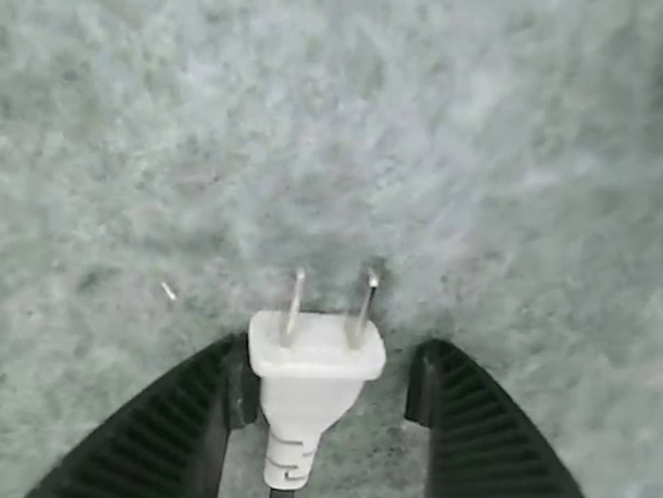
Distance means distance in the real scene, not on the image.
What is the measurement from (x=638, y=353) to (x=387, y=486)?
0.070 metres

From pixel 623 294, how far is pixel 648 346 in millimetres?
18

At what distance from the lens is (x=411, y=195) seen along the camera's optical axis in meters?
0.126

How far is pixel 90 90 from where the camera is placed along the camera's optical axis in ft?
0.361

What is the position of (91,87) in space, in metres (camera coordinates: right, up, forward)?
(-0.044, 0.030, 0.110)

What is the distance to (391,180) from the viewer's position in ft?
0.407

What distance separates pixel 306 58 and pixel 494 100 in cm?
3.7

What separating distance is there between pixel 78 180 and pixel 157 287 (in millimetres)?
28

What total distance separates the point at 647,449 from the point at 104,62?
16.1cm

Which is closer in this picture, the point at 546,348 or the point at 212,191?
the point at 212,191

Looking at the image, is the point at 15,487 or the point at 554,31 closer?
the point at 554,31

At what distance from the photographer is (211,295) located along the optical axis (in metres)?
0.131

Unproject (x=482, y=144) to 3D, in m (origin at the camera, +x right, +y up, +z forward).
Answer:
(0.030, 0.021, 0.123)

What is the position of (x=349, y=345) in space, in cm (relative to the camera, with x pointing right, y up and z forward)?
(0.4, -1.9, 12.3)

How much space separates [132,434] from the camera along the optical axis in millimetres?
96

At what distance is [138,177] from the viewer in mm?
118

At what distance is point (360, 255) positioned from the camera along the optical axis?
131mm

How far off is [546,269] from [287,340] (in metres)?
0.060

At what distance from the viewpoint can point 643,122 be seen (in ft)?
0.411

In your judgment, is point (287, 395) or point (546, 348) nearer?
point (287, 395)

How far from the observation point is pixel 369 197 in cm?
12.5
